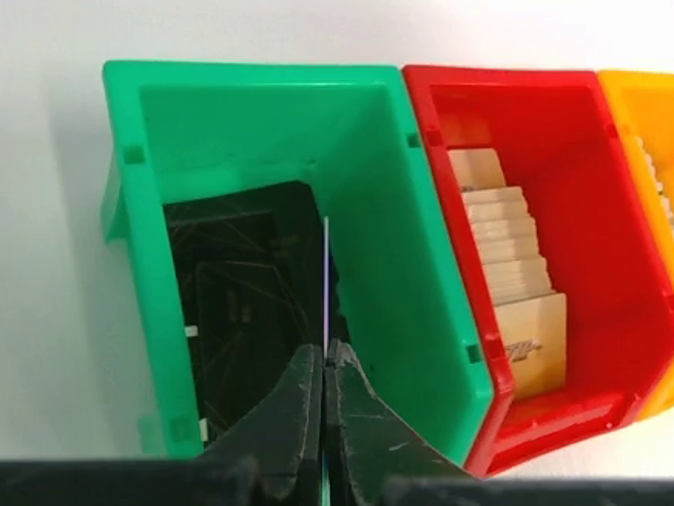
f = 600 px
Question: Is distance camera to the surface at <387, 173> smaller than 61 centimeters? Yes or no?
Answer: yes

Question: Camera-to-surface at <472, 432> range, in centimeters? Answer in a sentence.
Answer: Along the camera's viewing axis, the surface at <472, 432> is 23.2 centimeters out.

Question: which one is more distant the surface at <332, 392> or the surface at <418, 364>
Answer in a sentence.
Answer: When the surface at <332, 392> and the surface at <418, 364> are compared by camera distance, the farther is the surface at <418, 364>.

Question: Next: the surface at <74, 90> or the surface at <127, 139>, which is closer to the camera? Answer in a sentence.
Answer: In the comparison between the surface at <74, 90> and the surface at <127, 139>, the closer to the camera is the surface at <127, 139>.

Question: Depth reading at the surface at <397, 301>, in centimeters? Answer in a sentence.
Answer: The range from the camera to the surface at <397, 301> is 25.1 centimeters.

